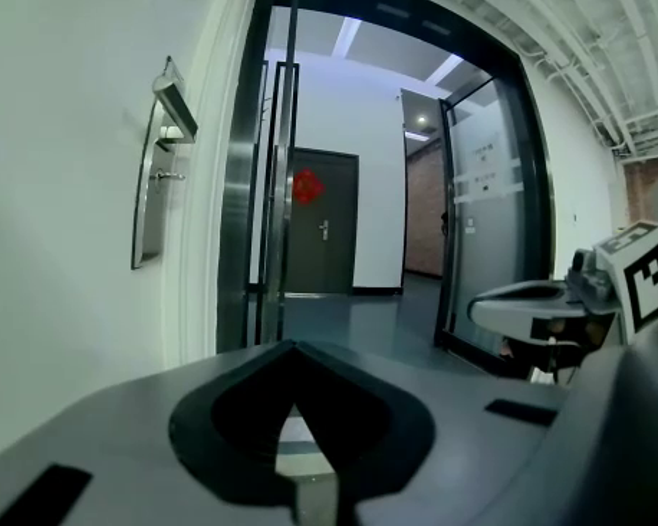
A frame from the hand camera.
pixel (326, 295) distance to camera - 355 centimeters
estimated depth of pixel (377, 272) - 373 centimeters
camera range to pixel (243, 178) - 58 centimeters
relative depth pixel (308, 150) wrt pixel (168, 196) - 294 centimeters
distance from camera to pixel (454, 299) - 186 centimeters
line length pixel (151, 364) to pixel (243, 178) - 53 centimeters
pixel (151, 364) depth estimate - 27 centimeters
